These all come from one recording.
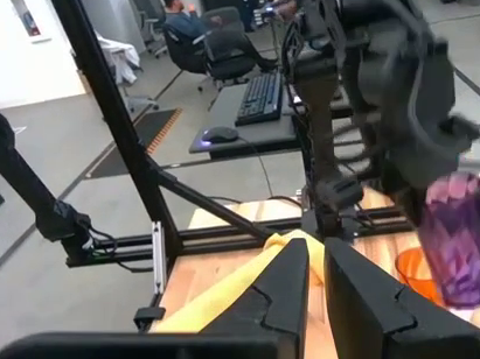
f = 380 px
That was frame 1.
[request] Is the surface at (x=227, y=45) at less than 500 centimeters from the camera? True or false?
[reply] True.
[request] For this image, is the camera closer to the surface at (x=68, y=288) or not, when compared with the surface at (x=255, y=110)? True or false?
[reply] False.
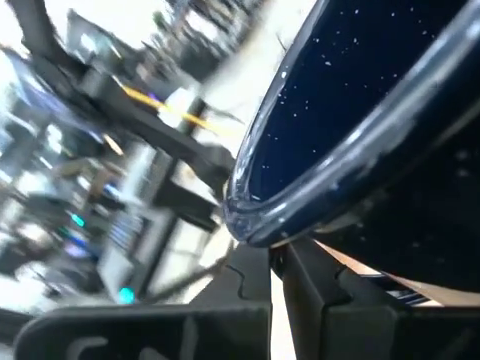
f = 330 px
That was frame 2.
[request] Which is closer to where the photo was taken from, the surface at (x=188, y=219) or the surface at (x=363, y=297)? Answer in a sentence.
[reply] I'd say the surface at (x=363, y=297).
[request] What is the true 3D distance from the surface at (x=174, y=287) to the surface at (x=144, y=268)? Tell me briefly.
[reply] approx 41 centimeters
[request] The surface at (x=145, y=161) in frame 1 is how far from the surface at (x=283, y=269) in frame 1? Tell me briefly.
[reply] Close to 73 centimeters.
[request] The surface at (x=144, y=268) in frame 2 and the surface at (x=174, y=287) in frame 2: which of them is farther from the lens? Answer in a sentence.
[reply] I'd go with the surface at (x=144, y=268) in frame 2.
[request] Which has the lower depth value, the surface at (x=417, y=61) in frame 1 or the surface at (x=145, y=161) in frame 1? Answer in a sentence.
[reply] The surface at (x=417, y=61) in frame 1 is closer.
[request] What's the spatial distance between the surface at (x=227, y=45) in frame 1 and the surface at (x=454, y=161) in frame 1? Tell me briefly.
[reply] Approximately 346 centimeters.
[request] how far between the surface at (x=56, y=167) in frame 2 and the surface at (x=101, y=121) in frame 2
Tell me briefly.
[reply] About 329 centimeters apart.
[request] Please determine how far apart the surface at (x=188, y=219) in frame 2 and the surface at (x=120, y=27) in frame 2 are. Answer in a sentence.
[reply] The distance is about 332 centimeters.
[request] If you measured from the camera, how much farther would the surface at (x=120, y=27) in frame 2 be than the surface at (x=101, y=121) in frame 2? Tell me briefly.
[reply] By about 305 centimeters.
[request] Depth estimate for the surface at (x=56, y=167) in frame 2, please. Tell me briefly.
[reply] About 339 centimeters from the camera.
